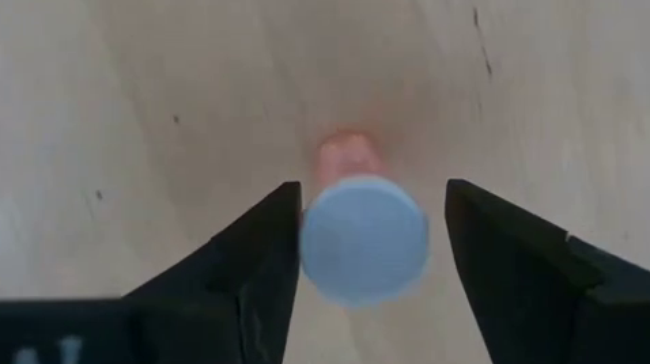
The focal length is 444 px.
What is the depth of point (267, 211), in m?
0.085
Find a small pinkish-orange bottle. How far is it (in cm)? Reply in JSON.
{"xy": [360, 228], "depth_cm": 8.8}
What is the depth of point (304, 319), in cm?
16.1
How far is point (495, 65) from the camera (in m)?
0.143
